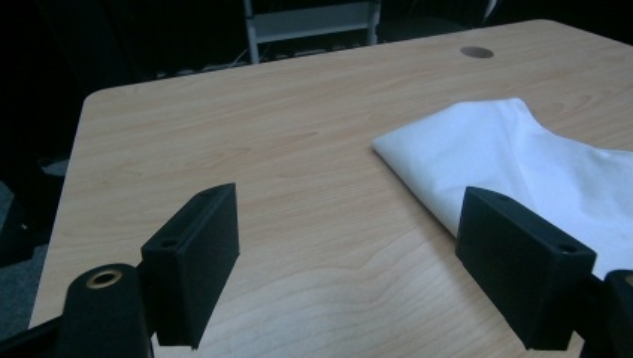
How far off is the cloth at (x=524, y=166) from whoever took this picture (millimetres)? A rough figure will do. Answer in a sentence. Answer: The cloth at (x=524, y=166) sits about 262mm away.
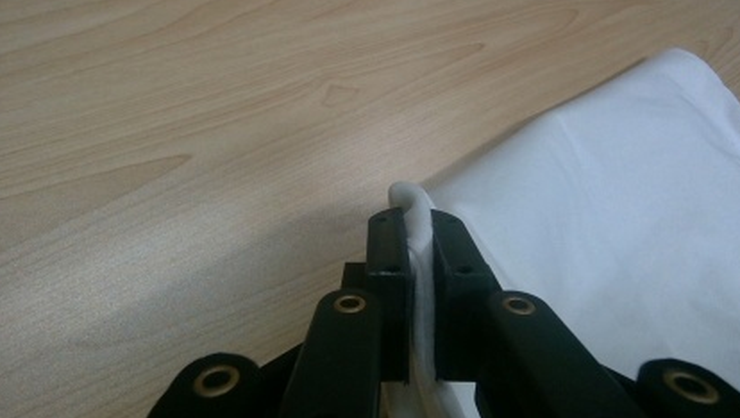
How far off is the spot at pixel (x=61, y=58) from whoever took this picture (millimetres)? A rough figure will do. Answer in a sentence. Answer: The spot at pixel (x=61, y=58) sits about 160mm away.
